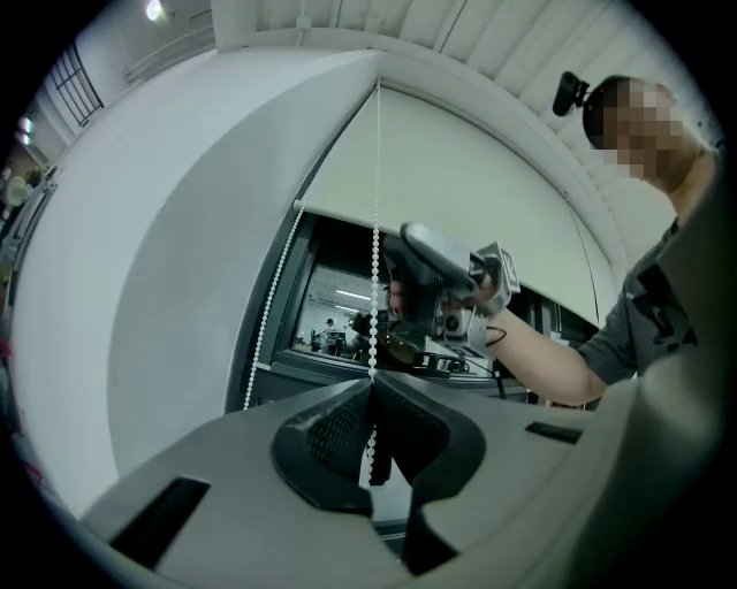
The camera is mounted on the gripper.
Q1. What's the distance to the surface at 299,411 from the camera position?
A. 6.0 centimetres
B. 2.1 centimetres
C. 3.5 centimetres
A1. A

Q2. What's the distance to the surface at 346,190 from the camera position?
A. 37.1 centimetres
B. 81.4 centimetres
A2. A

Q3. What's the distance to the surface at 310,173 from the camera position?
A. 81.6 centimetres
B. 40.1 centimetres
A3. B

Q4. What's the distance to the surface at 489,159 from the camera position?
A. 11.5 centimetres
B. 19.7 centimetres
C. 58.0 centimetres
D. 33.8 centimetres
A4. C

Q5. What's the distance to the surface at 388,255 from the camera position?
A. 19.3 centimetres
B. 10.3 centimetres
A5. A

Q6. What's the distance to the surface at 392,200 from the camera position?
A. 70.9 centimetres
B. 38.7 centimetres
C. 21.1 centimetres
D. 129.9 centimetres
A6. B

